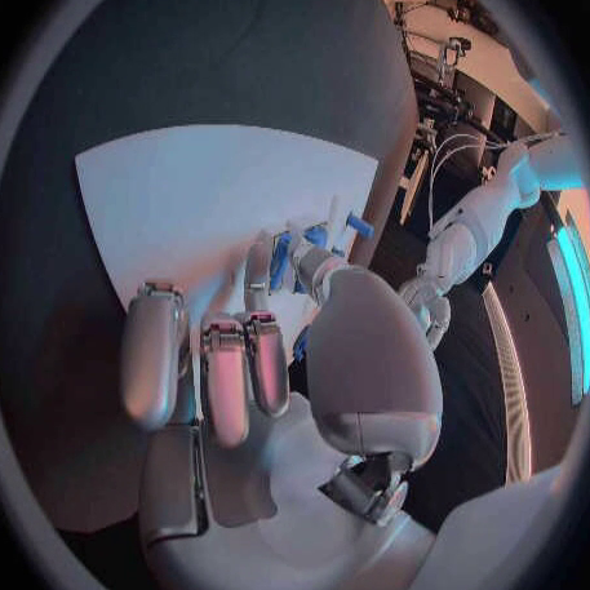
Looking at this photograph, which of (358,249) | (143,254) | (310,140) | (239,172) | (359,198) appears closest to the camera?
(143,254)

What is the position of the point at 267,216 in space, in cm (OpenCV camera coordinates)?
(-2.2, -5.3, 13.7)

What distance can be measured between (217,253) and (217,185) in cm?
3.9

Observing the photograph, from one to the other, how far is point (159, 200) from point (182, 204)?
0.046ft

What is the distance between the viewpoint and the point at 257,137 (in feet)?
0.312

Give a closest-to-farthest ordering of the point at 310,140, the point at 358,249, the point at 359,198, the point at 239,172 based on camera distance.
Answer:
the point at 239,172 < the point at 310,140 < the point at 359,198 < the point at 358,249

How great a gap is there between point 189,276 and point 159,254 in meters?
0.026

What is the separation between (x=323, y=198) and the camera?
190 millimetres

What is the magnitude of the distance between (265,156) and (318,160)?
70 millimetres

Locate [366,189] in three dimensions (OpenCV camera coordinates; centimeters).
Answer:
(13.5, -16.0, 28.8)

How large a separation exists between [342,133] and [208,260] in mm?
181

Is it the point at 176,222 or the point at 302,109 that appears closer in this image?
the point at 176,222

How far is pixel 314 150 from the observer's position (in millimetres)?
142

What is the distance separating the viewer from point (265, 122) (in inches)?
3.67

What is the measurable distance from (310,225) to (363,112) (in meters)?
0.149

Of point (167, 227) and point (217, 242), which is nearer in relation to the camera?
point (167, 227)

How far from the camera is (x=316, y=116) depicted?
123mm

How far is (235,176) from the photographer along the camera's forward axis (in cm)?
9.7

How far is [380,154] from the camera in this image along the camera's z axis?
27.4cm

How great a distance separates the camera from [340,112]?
0.141 metres

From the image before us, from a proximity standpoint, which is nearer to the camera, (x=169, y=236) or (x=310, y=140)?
(x=169, y=236)

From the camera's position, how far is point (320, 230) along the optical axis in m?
0.172

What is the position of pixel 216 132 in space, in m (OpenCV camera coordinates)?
(-0.043, -0.073, 0.074)
